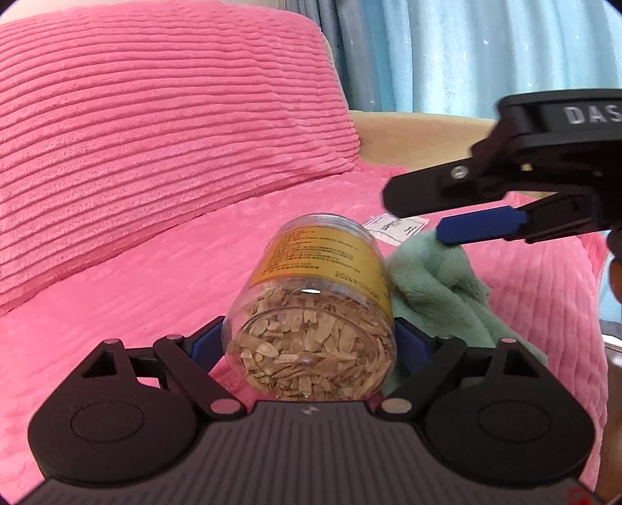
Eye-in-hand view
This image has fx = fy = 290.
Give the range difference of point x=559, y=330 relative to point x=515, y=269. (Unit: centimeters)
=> -8.7 centimeters.
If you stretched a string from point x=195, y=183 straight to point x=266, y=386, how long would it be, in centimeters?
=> 37.6 centimeters.
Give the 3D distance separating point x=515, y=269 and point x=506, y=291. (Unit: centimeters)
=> 5.2 centimeters.
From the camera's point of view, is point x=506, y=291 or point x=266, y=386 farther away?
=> Point x=506, y=291.
